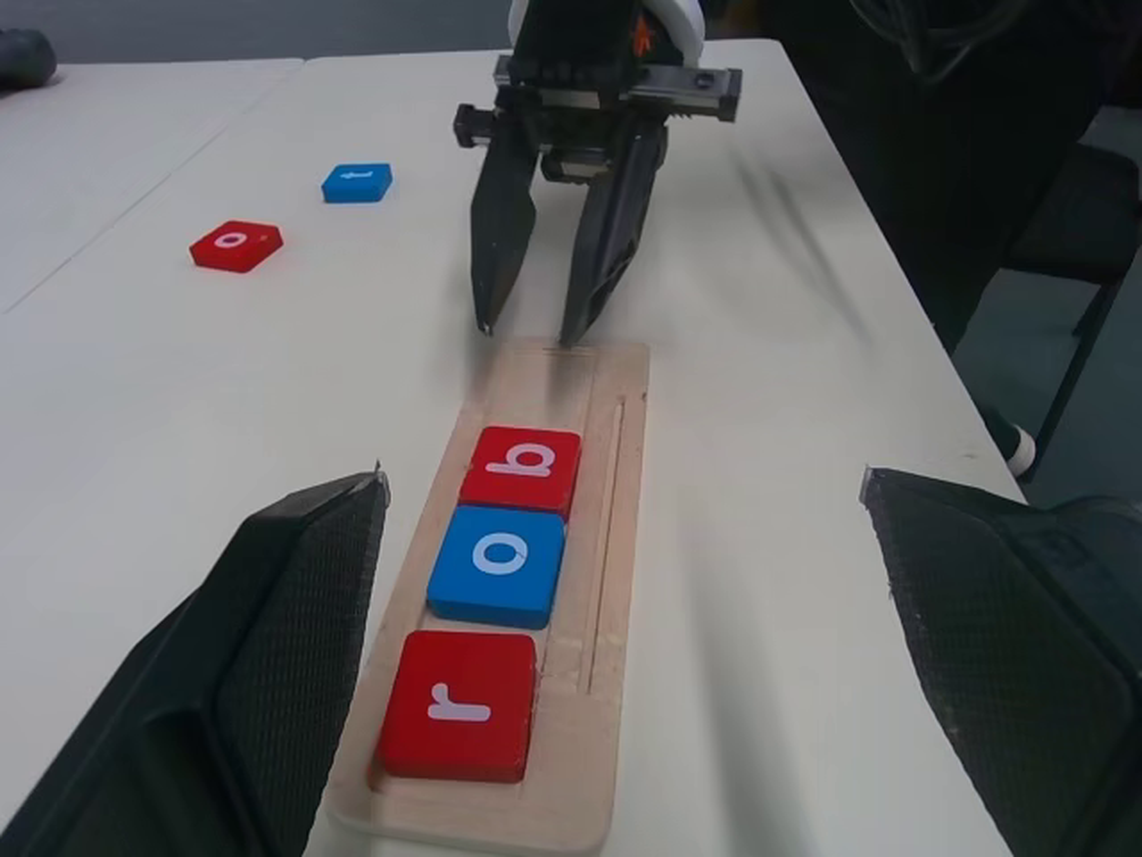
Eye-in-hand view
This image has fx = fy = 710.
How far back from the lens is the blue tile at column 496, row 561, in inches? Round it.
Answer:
7 in
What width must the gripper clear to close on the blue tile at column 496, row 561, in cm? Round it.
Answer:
3 cm
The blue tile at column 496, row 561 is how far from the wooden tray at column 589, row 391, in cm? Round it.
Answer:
8 cm
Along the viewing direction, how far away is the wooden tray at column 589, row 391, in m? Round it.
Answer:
0.24 m
